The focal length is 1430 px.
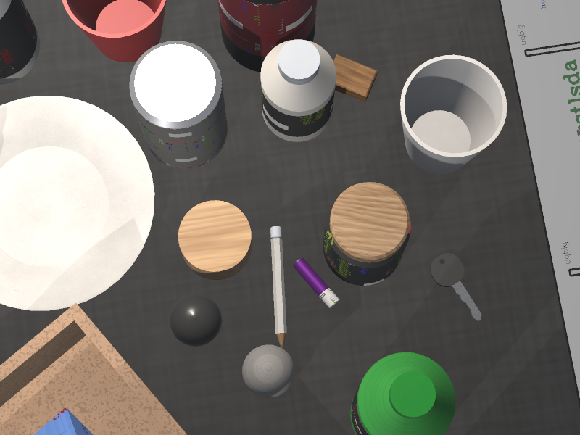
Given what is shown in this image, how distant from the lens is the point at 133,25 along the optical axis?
45.28 inches

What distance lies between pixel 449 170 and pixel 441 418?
222 mm

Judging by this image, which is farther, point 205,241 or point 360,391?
point 205,241

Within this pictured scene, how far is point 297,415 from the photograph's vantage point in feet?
3.564

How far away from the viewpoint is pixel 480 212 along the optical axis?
3.681ft

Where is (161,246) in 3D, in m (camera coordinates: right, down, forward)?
(-0.101, 0.023, 1.114)

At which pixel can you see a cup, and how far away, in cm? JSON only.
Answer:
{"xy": [451, 112], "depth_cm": 113.6}

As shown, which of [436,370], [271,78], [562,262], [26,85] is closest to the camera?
[436,370]

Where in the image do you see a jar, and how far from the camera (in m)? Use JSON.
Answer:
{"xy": [366, 233], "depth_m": 1.015}

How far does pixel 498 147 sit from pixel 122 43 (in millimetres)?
307

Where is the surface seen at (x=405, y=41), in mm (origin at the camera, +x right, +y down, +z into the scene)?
(93, -142, 1153)

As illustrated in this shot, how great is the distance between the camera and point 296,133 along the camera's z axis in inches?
43.71

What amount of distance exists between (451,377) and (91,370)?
10.83 inches

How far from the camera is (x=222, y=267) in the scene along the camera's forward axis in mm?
1075

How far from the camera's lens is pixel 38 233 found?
1.112 metres

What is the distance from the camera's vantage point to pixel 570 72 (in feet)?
6.140

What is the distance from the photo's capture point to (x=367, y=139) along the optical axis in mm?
1134

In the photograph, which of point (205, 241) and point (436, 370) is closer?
point (436, 370)

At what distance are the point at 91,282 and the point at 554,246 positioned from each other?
0.877m
